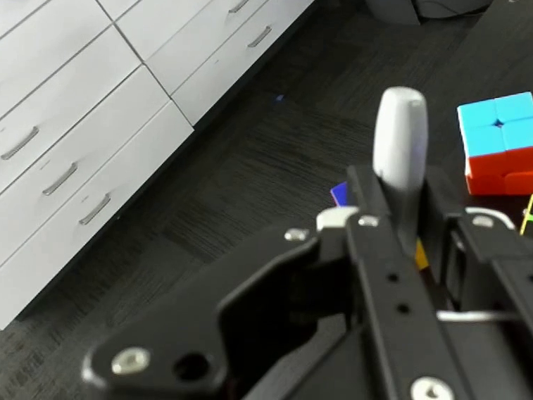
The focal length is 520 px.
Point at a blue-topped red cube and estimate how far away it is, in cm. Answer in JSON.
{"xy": [504, 144], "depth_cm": 35.8}
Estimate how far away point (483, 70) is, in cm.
48.8
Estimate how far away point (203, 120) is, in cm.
195.9
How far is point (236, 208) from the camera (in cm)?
171.2
